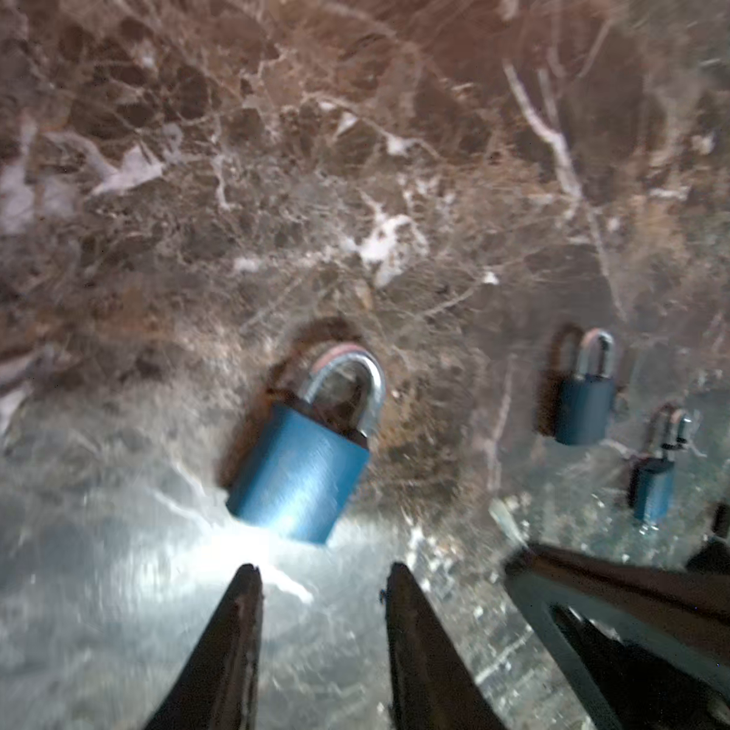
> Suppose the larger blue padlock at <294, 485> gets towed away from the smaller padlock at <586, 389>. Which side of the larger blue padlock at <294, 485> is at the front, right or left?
left
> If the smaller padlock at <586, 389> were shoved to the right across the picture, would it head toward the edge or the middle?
the edge
